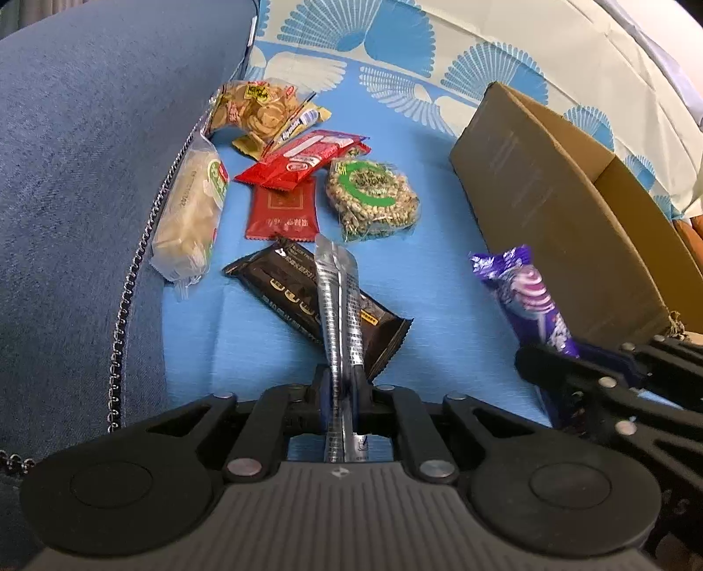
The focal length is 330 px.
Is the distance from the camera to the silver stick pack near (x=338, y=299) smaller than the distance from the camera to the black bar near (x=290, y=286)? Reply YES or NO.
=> YES.
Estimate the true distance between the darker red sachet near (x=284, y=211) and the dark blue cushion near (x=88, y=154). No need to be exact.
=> 17 cm.
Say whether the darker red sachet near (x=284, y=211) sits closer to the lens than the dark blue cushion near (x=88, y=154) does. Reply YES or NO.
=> NO.
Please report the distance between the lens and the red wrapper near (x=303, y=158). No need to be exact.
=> 27 cm.
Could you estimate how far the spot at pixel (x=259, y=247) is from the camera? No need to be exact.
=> 24 cm.
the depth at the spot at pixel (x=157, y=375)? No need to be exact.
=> 16 cm.
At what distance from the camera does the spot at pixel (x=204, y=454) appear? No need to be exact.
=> 7 cm.
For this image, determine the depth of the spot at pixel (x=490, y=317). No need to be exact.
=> 26 cm.
